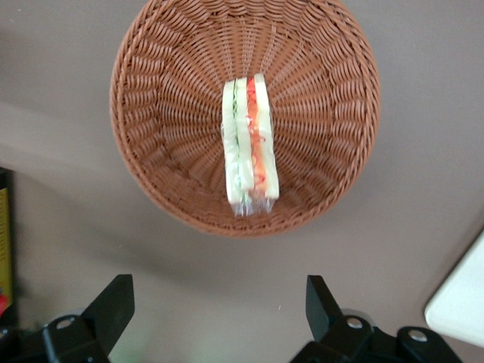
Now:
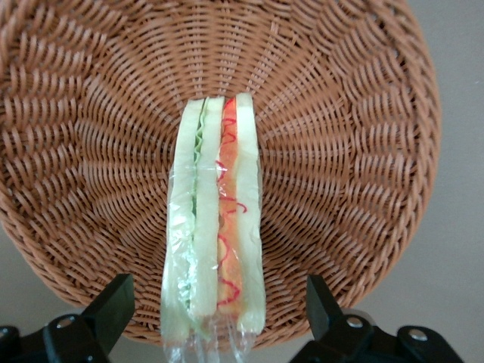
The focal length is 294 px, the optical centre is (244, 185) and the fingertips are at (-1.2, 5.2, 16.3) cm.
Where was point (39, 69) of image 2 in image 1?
[139, 75]
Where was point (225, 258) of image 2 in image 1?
[256, 164]
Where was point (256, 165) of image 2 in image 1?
[269, 115]
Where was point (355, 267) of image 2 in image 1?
[338, 175]
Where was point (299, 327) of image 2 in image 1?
[306, 215]
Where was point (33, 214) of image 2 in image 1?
[142, 161]
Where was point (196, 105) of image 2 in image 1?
[230, 84]
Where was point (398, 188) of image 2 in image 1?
[359, 122]
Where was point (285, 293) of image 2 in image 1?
[297, 199]
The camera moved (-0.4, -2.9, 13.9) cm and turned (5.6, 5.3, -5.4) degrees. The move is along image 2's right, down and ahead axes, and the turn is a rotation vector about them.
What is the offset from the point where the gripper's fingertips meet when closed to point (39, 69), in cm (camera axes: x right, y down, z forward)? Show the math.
Same point in image 1: (139, 75)
Lens distortion: small
Corrected for the turn = (139, 75) rotated by (-5.6, -5.3, 5.4) degrees = (121, 93)
Shift in x = 121 - 39 = 82 px
Pixels from centre = 121 - 244 = -123 px
Depth = (focal length * move right - pixels from centre * move ahead) / shift = (294 * (-0.4) - (-123) * 13.9) / 82 = (-117.6 - (-1709.7)) / 82 = 1592.1 / 82 = 19.4 cm
Right of the camera = (x - centre x) * depth / focal length = (39 - 244) * 19.4 / 294 = -13.5 cm
Down from the camera = (y - centre y) * depth / focal length = (69 - 185) * 19.4 / 294 = -7.7 cm
From the fingertips = (right, down, depth) - fingertips = (-13.5, -7.7, 19.4) - (-1.2, 5.2, 16.3) = (-12.3, -12.9, 3.1) cm
Between the fingers? no
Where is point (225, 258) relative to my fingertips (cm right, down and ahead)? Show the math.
Same point in image 1: (256, 164)
Lens distortion: small
Corrected for the turn = (256, 164) rotated by (-5.6, -5.3, 5.4) degrees = (229, 193)
Shift in y = 193 - 258 = -65 px
Pixels from centre = 193 - 185 = 8 px
Depth = (focal length * move down - pixels from centre * move ahead) / shift = (294 * (-2.9) - 8 * 13.9) / (-65) = (-852.6 - 111.2) / (-65) = -963.8 / (-65) = 14.8 cm
Right of the camera = (x - centre x) * depth / focal length = (225 - 244) * 14.8 / 294 = -1.0 cm
Down from the camera = (y - centre y) * depth / focal length = (258 - 185) * 14.8 / 294 = 3.7 cm
From the fingertips = (right, down, depth) - fingertips = (-1.0, 3.7, 14.8) - (-1.2, 5.2, 16.3) = (0.2, -1.5, -1.5) cm
Between the fingers? maybe
